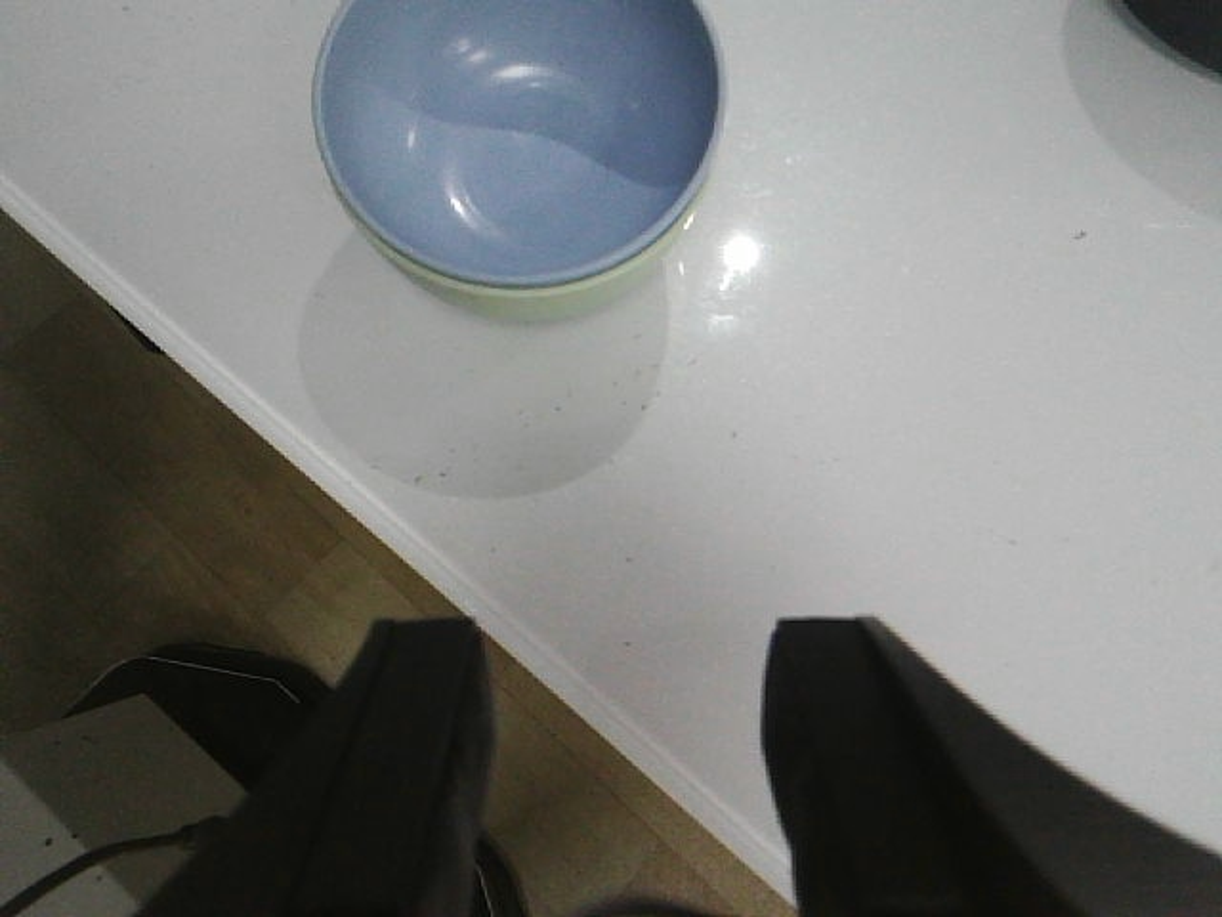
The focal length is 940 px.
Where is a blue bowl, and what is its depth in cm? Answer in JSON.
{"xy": [520, 144], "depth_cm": 36.6}
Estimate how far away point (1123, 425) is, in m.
0.352
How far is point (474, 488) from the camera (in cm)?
33.6
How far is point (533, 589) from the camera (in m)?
0.323
